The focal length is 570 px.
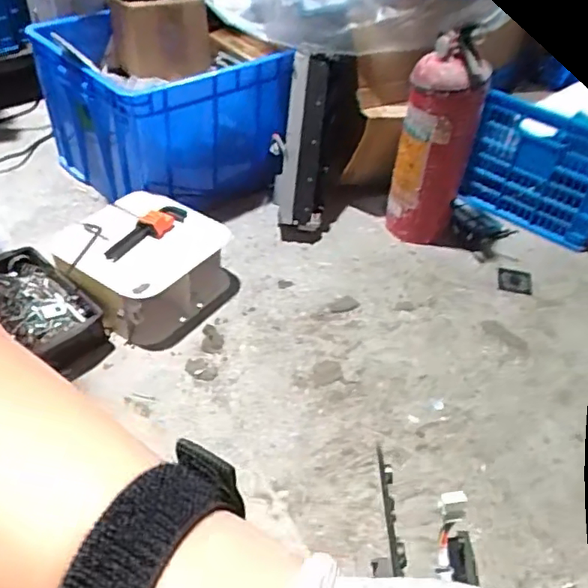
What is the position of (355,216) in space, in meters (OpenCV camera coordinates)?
(0.137, -0.171, 1.261)

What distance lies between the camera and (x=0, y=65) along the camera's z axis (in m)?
1.535

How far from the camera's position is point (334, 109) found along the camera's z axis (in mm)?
1125

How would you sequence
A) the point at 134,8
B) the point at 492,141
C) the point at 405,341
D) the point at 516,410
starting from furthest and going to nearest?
the point at 492,141 > the point at 134,8 > the point at 405,341 > the point at 516,410

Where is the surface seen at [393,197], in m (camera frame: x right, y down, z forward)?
(0.206, -0.200, 1.184)

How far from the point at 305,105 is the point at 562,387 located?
27.92 inches

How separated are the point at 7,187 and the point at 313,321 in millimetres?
782

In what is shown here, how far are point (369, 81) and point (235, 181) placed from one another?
1.363 feet

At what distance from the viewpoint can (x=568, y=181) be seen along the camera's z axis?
3.804 feet

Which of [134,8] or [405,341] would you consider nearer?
[405,341]

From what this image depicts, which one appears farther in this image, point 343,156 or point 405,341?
point 343,156

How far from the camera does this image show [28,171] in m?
1.317

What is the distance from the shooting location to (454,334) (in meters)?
1.030

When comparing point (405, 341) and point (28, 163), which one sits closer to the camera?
point (405, 341)

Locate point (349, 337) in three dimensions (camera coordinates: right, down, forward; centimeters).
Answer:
(9.8, 7.8, 101.3)

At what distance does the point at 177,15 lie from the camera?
1091mm

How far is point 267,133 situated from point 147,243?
435 millimetres

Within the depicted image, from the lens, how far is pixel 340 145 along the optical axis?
1.238 meters

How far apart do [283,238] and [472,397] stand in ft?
1.679

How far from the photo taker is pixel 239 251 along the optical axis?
46.50 inches

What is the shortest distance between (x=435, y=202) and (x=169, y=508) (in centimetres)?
112.0

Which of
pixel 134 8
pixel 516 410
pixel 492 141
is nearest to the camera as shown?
pixel 516 410

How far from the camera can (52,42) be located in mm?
1102
